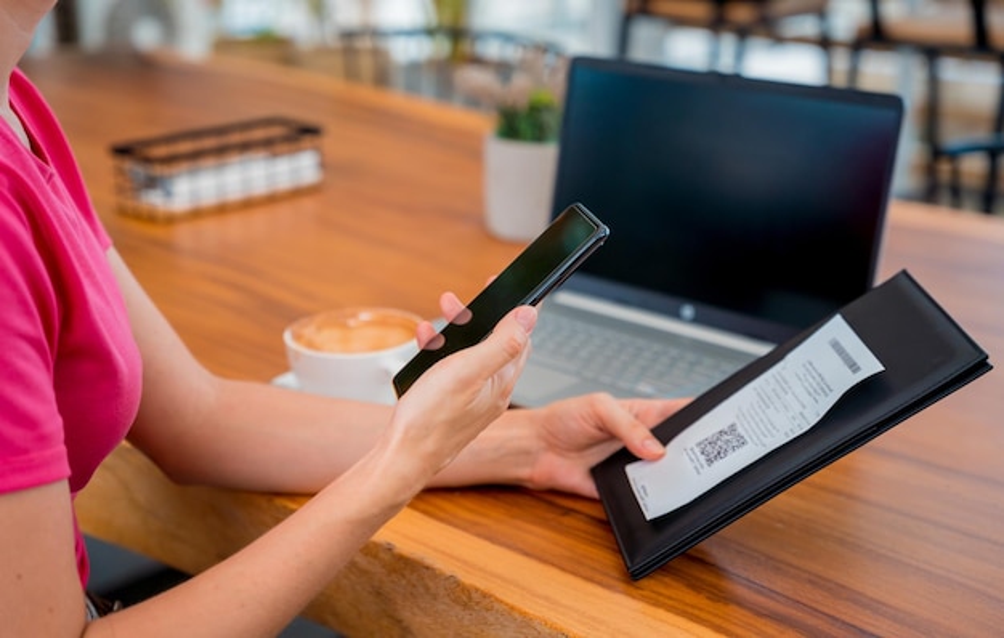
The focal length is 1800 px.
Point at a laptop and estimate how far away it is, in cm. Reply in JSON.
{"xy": [706, 223], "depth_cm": 130.6}
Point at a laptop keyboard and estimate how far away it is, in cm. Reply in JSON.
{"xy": [632, 359], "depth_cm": 127.3}
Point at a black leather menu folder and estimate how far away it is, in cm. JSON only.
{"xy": [836, 435], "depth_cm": 98.4}
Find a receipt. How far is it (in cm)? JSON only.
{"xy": [754, 419], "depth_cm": 104.7}
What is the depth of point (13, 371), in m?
0.91
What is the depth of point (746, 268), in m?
1.29
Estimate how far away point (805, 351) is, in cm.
106.9
